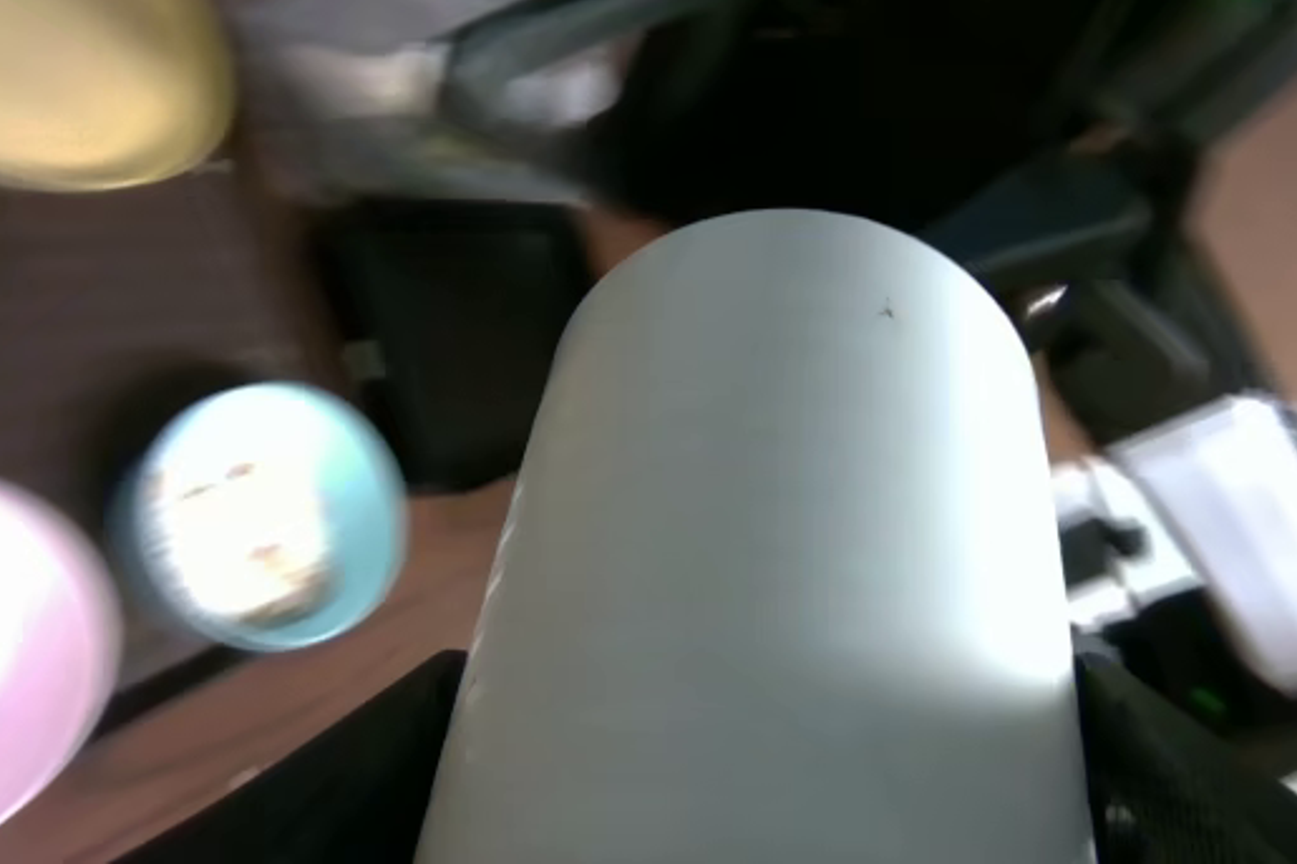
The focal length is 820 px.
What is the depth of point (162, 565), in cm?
35.1
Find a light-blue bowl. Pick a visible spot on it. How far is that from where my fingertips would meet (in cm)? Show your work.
Where the fingertips would meet: at (745, 701), depth ≈ 9.5 cm
Light-blue bowl: at (275, 419), depth ≈ 39.5 cm
Forward = object depth - fingertip depth = 39.5 - 9.5 = 30.0 cm
Right of the fingertips ≈ -23.1 cm
Down from the fingertips ≈ -3.0 cm
Distance = √(forward² + right² + down²) = √(30.0² + (-23.1)² + (-3.0)²) = 38.0 cm
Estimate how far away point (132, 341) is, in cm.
37.0
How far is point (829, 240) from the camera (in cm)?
9.7
